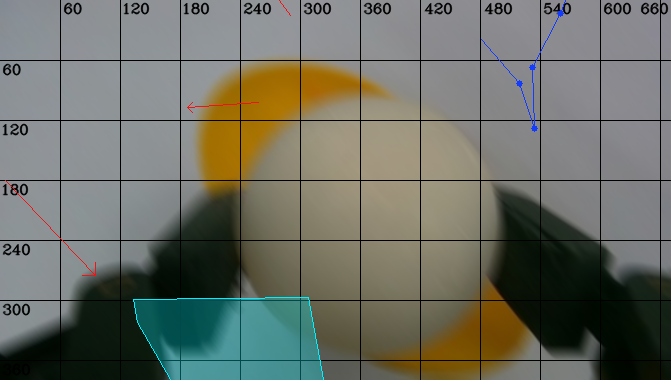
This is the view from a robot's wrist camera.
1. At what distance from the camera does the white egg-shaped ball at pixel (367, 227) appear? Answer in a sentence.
Along the camera's viewing axis, the white egg-shaped ball at pixel (367, 227) is 7.3 cm out.
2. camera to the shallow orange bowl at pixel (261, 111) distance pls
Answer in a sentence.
The scene depth at the shallow orange bowl at pixel (261, 111) is 13.3 cm.
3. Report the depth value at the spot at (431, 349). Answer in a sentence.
The spot at (431, 349) appears at a camera distance of 10.4 cm.
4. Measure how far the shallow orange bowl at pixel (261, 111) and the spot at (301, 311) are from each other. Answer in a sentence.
The distance of the shallow orange bowl at pixel (261, 111) from the spot at (301, 311) is about 8.2 cm.
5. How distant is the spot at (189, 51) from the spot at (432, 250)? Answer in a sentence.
A straight line from the spot at (432, 250) to the spot at (189, 51) would be 18.7 cm long.
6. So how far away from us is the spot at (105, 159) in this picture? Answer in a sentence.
In camera coordinates, the spot at (105, 159) has a depth of 18.6 cm.
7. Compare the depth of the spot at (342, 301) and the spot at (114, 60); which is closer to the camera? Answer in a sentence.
Depth-wise, of the spot at (342, 301) and the spot at (114, 60), the nearer is the spot at (342, 301).
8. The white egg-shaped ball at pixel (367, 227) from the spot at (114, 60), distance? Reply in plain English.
Straight-line distance, the white egg-shaped ball at pixel (367, 227) to the spot at (114, 60): 20.5 cm.
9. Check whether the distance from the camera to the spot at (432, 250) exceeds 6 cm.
Yes
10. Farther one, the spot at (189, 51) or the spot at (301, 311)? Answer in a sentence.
Seen from the camera, of the spot at (189, 51) and the spot at (301, 311) the further one is the spot at (189, 51).
